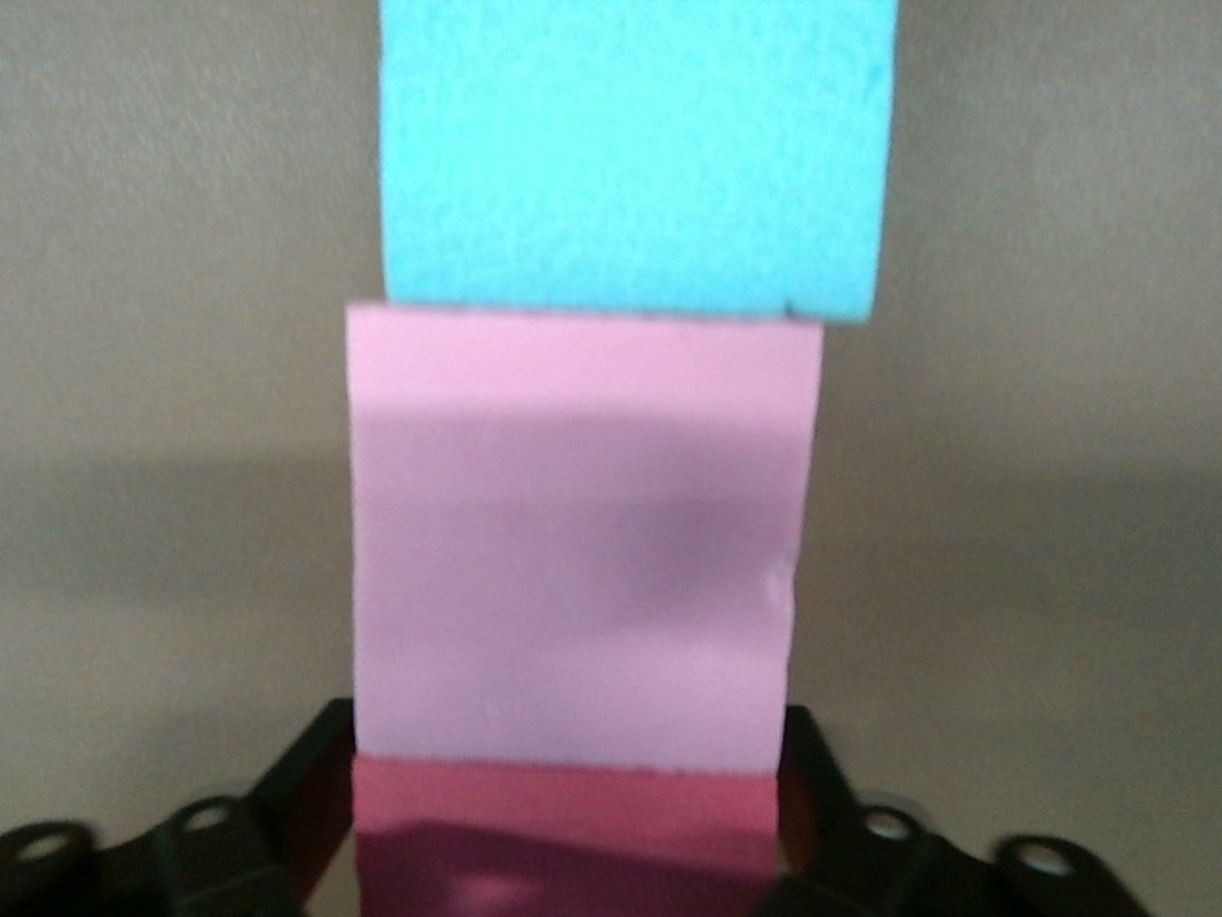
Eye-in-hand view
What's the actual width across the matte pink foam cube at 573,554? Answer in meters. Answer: approximately 0.060 m
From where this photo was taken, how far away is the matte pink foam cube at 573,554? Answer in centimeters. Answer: approximately 10.1 cm
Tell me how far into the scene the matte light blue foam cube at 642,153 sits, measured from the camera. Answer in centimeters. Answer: approximately 8.9 cm
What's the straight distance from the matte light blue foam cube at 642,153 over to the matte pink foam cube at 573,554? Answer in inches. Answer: approximately 2.1 in
